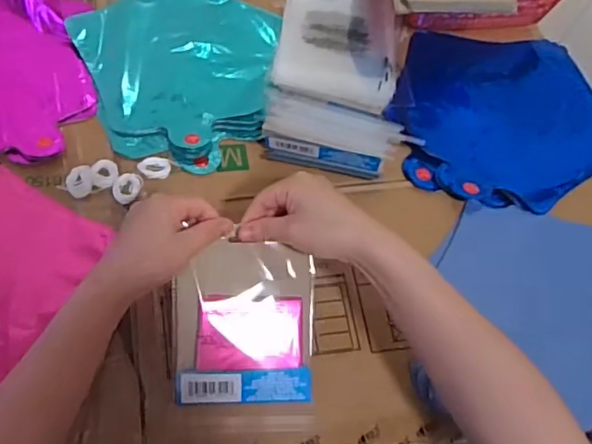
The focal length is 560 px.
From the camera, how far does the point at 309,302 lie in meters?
0.490

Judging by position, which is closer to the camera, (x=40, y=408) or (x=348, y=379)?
(x=40, y=408)

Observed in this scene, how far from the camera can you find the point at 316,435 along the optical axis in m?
0.474

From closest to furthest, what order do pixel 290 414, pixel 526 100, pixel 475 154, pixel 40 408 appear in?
pixel 40 408, pixel 290 414, pixel 475 154, pixel 526 100

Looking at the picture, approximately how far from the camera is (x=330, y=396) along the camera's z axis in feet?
1.605

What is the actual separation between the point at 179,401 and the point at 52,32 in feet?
1.410

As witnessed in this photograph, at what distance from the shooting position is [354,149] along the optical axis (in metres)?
0.579

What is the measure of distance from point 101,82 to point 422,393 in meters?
0.446

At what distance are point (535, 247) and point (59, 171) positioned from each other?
48.4cm

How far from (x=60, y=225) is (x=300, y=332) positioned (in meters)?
0.244

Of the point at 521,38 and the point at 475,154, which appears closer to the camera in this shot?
the point at 475,154

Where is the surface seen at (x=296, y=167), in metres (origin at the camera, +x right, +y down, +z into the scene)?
(-0.001, -0.055, 0.578)

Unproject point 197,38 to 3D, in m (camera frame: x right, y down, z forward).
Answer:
(-0.114, -0.210, 0.651)

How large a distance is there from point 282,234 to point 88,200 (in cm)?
20.6

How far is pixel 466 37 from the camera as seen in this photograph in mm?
725

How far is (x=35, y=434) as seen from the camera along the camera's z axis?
1.135ft

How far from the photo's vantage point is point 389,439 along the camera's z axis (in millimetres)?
485

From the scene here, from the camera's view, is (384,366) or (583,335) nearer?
(384,366)

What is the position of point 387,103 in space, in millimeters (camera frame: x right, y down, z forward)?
(96, -126, 626)

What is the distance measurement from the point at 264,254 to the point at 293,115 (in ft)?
0.561

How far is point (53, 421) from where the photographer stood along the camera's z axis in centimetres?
35.9

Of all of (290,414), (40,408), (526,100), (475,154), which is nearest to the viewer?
(40,408)

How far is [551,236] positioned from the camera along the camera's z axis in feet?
1.953
